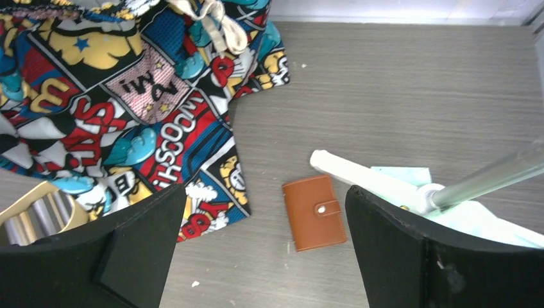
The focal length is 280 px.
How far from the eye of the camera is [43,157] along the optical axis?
0.342m

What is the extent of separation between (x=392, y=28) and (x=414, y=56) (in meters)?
0.074

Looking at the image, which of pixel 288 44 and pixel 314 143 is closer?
pixel 314 143

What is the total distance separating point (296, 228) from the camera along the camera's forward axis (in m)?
0.414

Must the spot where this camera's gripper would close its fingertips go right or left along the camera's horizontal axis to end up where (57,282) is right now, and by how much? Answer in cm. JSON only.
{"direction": "left", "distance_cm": 4.4}

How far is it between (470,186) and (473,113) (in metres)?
0.233

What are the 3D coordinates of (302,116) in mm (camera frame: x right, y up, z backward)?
(60, 72, -489)

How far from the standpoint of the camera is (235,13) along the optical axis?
1.155 feet

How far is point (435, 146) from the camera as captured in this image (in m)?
0.443

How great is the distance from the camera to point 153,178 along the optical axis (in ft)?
1.515

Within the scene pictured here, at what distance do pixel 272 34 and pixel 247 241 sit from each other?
1.218ft

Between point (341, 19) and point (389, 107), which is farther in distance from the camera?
point (341, 19)

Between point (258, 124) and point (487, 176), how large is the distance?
0.334 m

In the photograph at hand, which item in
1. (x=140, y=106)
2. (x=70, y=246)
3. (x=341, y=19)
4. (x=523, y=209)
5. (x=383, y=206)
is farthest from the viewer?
(x=341, y=19)

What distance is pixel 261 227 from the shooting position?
437 mm

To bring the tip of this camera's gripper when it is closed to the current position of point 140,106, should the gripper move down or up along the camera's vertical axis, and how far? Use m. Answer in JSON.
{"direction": "up", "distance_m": 0.085}

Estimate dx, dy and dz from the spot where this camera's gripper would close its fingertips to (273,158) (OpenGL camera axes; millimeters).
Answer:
(10, 16, -322)

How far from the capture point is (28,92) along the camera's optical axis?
0.267 m

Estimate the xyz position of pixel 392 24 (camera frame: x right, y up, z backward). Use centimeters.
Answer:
(23.8, 25.6, -52.7)

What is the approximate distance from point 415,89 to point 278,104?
0.241m

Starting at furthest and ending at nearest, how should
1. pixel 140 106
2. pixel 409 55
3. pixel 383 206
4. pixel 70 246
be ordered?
pixel 409 55
pixel 140 106
pixel 383 206
pixel 70 246

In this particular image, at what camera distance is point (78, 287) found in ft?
0.221

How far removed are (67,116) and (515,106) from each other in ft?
2.129

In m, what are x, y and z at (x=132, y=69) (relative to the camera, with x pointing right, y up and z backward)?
(-0.163, 0.105, -0.329)

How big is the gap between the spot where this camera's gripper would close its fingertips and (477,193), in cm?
26.0

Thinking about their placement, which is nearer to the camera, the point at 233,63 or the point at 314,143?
the point at 233,63

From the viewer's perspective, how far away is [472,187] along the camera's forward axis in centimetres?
28.5
